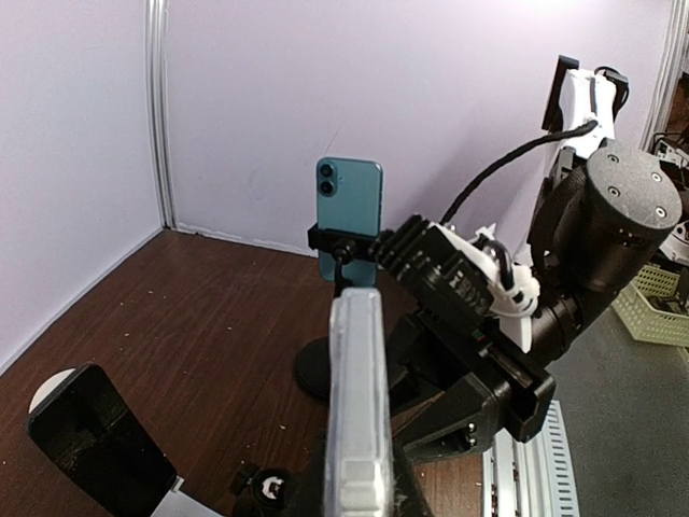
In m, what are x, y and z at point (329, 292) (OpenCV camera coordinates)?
(-0.043, 0.040, 0.645)

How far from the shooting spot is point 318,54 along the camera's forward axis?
59.2 centimetres

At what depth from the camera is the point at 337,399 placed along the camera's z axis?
66 millimetres

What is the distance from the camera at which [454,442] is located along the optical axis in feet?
0.585

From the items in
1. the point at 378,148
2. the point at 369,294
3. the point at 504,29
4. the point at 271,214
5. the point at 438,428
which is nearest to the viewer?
the point at 369,294

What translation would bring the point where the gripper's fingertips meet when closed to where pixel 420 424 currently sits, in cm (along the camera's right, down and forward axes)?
(3.1, 2.2, 6.9)

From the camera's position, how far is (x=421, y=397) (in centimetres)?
22.2

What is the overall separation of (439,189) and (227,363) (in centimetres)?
49.3

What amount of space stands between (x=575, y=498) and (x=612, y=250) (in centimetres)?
36.9

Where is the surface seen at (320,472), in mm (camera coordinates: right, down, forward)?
(-8, 45, 72)

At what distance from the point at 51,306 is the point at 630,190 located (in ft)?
2.558

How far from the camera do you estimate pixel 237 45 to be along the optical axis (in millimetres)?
603

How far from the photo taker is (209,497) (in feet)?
1.031

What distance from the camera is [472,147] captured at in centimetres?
62.6

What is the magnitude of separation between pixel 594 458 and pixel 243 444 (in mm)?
457

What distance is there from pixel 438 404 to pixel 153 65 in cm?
83.9

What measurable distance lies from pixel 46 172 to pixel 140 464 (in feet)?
1.734

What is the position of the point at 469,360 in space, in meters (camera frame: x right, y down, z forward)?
(0.057, 0.045, 0.170)

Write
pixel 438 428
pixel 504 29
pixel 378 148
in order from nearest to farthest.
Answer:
pixel 438 428 < pixel 504 29 < pixel 378 148

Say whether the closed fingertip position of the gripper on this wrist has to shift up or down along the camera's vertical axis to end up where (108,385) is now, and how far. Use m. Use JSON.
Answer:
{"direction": "down", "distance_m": 0.027}

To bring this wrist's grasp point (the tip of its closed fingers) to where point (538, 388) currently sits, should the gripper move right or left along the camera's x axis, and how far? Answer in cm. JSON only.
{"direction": "right", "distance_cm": 8.5}

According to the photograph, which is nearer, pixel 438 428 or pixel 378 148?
pixel 438 428

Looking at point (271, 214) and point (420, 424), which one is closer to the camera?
point (420, 424)

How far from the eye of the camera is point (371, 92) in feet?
2.006

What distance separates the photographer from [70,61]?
16.80 inches

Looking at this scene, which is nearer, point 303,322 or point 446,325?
point 446,325

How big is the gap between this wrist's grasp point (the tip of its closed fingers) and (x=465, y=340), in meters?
0.104
